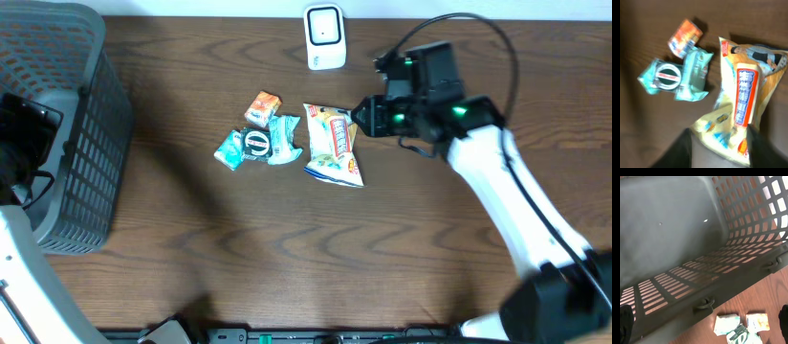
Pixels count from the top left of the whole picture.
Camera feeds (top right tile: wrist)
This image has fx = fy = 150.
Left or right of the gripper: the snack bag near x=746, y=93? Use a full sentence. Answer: For alignment with the snack bag near x=746, y=93, the direction of travel is right.
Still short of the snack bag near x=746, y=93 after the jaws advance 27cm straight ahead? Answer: no
